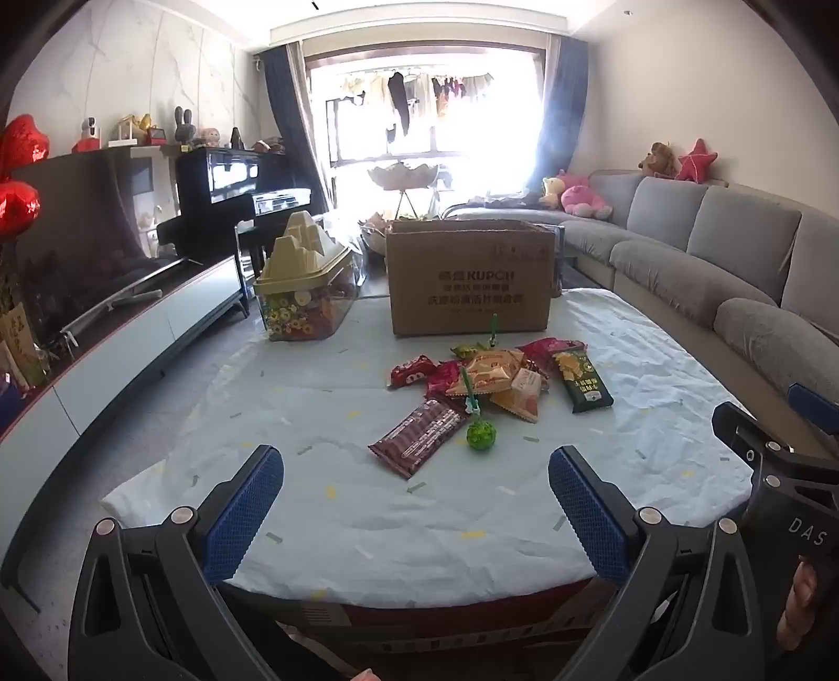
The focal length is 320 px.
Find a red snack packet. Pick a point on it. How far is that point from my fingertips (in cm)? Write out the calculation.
Where the fingertips would meet: pixel (414, 440), depth ≈ 13.1 cm
Red snack packet: pixel (420, 367), depth ≈ 35.3 cm
Ahead = object depth − fingertip depth = 35.3 − 13.1 = 22.2 cm
Right of the fingertips ≈ 0.6 cm
Down from the fingertips ≈ -2.2 cm
Total distance = √(ahead² + right² + down²) = √(22.2² + 0.6² + (-2.2)²) = 22.3 cm
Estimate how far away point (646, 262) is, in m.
1.00
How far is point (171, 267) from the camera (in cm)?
133.8
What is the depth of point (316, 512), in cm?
21.8
